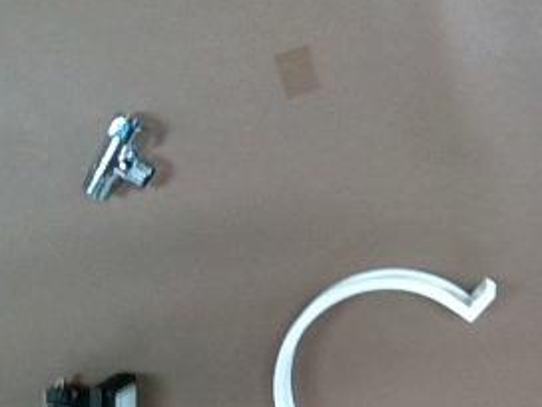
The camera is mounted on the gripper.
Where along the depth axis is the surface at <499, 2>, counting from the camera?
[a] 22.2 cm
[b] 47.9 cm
b
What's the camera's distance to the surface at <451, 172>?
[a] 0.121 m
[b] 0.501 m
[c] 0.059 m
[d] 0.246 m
b
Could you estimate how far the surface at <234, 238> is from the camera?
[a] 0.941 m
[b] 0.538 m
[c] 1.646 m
b
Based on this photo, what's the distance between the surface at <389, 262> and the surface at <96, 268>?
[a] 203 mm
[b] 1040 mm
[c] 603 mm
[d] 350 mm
a
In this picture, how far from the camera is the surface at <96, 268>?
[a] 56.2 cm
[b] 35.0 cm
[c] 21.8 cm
a
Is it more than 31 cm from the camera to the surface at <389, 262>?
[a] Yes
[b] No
a
